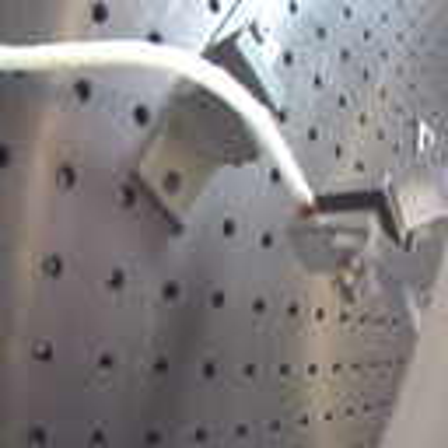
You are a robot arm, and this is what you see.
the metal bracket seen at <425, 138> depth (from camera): 291 mm
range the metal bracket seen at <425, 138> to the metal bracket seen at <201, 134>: 235 mm
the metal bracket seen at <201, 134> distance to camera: 151 mm
